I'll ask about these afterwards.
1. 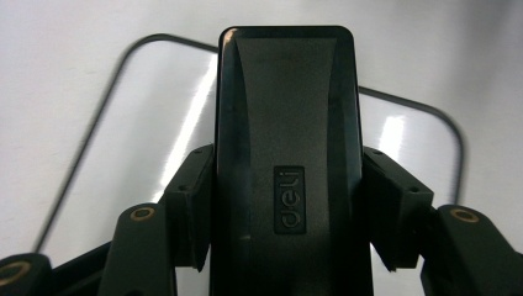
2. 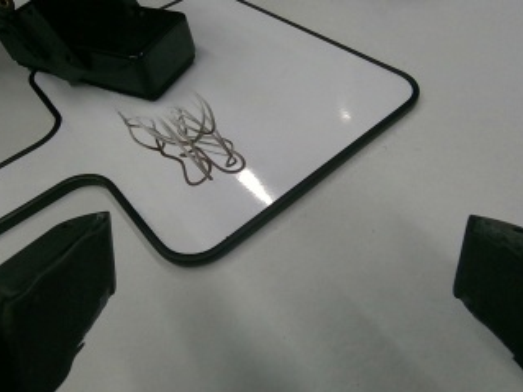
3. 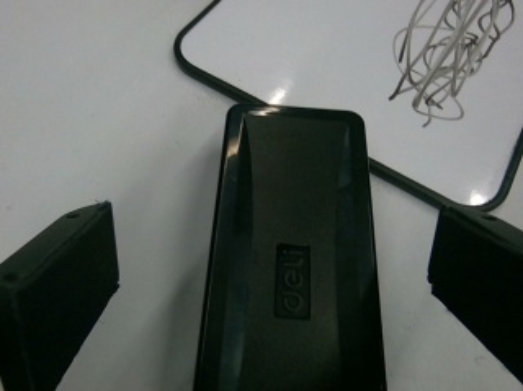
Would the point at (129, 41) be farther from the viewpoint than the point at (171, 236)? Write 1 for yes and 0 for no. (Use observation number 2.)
1
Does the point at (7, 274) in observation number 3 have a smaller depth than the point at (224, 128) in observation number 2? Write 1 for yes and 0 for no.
1
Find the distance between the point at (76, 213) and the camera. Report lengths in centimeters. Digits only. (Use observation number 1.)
11.7
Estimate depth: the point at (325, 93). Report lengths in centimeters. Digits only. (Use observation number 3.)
16.5
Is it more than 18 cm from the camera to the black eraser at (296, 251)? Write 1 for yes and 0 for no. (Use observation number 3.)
0
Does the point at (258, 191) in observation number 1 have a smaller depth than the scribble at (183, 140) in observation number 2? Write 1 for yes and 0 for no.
1
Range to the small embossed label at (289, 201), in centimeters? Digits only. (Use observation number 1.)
7.7
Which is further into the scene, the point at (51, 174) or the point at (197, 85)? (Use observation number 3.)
point at (197, 85)
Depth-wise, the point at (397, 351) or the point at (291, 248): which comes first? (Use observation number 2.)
point at (397, 351)
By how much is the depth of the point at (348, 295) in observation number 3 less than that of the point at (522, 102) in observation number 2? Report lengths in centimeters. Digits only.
8.4
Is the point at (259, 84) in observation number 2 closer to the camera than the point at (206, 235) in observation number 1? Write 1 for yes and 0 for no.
0
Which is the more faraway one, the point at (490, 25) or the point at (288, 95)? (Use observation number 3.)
point at (490, 25)
